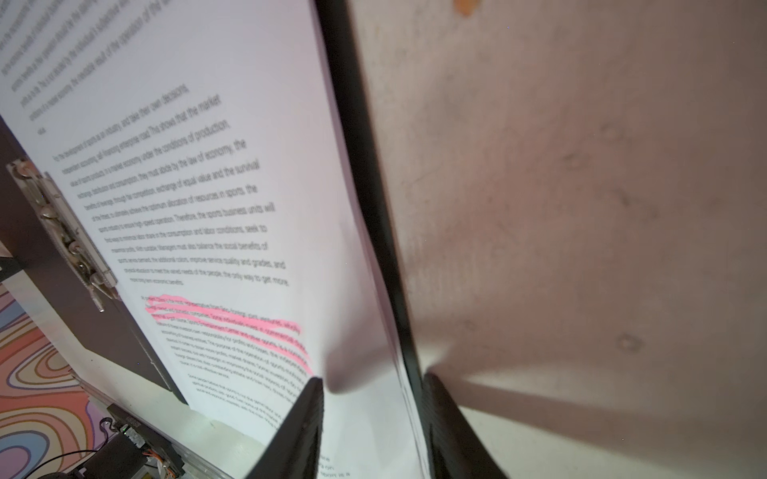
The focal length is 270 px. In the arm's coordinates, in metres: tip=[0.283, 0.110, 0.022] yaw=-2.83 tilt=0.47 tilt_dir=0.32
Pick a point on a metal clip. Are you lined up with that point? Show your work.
Metal clip: at (52, 208)
Going straight down, the gripper lands at: (377, 373)
Offset right in the image: about -0.234 m
Offset up in the image: about 0.025 m
Image right, in the arm's axes = (cos(yaw), sin(yaw)) = (cos(-2.83), sin(-2.83)) = (-0.952, -0.307)
Image up, in the arm's axes = (-sin(yaw), cos(yaw)) = (0.307, -0.952)
Move = offset right * image right + offset up * image up = -0.234 * (-0.952, -0.307) + 0.025 * (0.307, -0.952) = (0.230, 0.048) m
Target = tip + move = (0.283, 0.110) + (0.230, 0.048) = (0.513, 0.158) m
Length of the move = sqrt(0.230^2 + 0.048^2) = 0.235 m
Lined up (within 0.02 m)? 0.235 >= 0.02, so no
